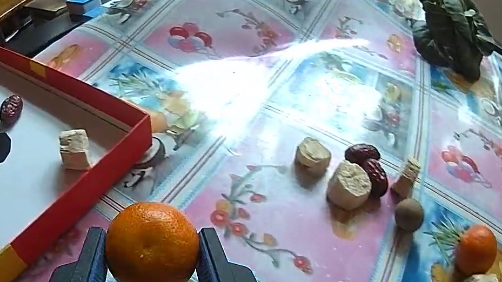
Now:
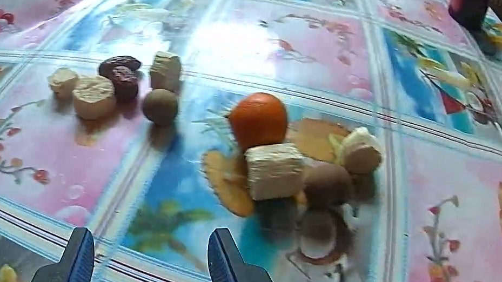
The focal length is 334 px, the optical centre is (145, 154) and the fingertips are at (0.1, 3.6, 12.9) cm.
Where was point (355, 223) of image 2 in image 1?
out of view
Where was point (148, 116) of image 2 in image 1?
[399, 221]
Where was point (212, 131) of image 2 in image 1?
[436, 245]
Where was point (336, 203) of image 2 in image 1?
out of view
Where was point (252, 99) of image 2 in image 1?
[478, 231]
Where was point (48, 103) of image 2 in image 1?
[290, 173]
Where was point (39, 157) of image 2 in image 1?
[295, 239]
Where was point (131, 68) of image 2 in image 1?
[373, 160]
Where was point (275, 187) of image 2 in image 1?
out of view
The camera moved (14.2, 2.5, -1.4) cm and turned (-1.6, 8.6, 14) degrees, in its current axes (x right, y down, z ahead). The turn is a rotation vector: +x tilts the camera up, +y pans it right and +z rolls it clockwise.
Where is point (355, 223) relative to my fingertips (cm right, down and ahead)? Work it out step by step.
Match in image 1: out of view, so can't triangulate
Depth by eye ≈ 14.8 cm
Right of the camera ≈ 11.0 cm
Down from the camera ≈ 3.6 cm
Offset = (right, down, depth) - fingertips = (11.0, 3.6, 14.8) - (0.1, 3.6, 12.9) = (10.9, 0.0, 1.9) cm
If I closed now, would that point be between the fingertips? no
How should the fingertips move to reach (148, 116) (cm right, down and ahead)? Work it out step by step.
Match in image 1: (399, 221)
Lens distortion: too large to triangulate
Depth by eye ≈ 20.4 cm
Right of the camera = (x - centre x) * depth / focal length = (148 - 145) * 20.4 / 334 = 0.2 cm
Down from the camera = (y - centre y) * depth / focal length = (116 - 154) * 20.4 / 334 = -2.3 cm
Offset = (right, down, depth) - fingertips = (0.2, -2.3, 20.4) - (0.1, 3.6, 12.9) = (0.1, -5.9, 7.5) cm
If I closed now, would that point be between the fingertips? no
